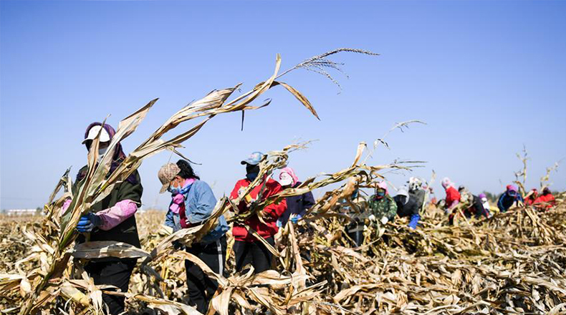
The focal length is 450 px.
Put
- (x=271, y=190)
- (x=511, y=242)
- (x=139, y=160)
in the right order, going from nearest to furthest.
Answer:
(x=139, y=160) → (x=271, y=190) → (x=511, y=242)

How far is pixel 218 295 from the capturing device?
101 inches

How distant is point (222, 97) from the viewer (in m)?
2.43

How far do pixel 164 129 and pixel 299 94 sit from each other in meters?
0.77

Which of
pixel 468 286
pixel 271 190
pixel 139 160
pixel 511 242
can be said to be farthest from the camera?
pixel 511 242

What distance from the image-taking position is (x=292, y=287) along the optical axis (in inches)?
107

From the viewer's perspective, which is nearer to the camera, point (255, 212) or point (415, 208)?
point (255, 212)

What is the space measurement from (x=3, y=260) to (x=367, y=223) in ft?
14.3

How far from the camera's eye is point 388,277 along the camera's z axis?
13.4 ft

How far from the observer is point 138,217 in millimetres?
12344

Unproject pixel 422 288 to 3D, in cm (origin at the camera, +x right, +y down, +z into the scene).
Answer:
(120, 113, 386)

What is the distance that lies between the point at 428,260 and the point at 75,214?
3722 millimetres

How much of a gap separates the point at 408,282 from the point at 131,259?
242cm

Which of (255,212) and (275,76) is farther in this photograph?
(255,212)

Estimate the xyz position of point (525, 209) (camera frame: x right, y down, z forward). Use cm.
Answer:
(366, 78, 677)

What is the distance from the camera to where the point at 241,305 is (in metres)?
2.53

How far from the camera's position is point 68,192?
111 inches

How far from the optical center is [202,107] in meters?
2.41

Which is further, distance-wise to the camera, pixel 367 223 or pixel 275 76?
pixel 367 223

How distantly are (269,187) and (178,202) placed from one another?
78 centimetres

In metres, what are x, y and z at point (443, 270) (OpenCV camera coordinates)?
(1.62, 1.14, 4.52)

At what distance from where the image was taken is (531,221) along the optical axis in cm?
670

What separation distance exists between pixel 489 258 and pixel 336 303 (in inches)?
108
